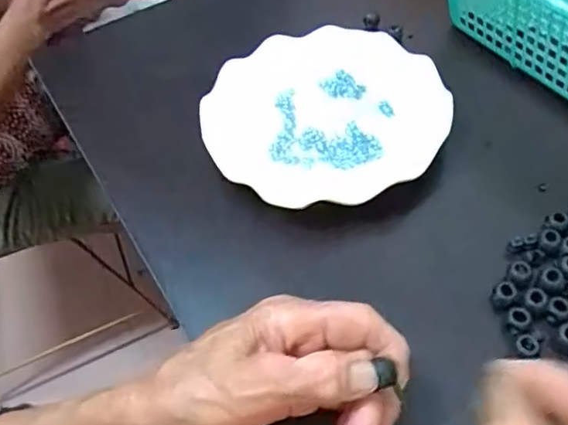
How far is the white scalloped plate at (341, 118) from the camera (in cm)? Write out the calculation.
Opposite edges: (198, 114), (454, 114)
Physical size ≈ 20.2 cm
Size in the image = 454 − 198 = 256 px
Focal length ≈ 560 px
Distance from the camera = focal length × physical size / size in the image = 560 × 20.2 / 256 = 44.2 cm
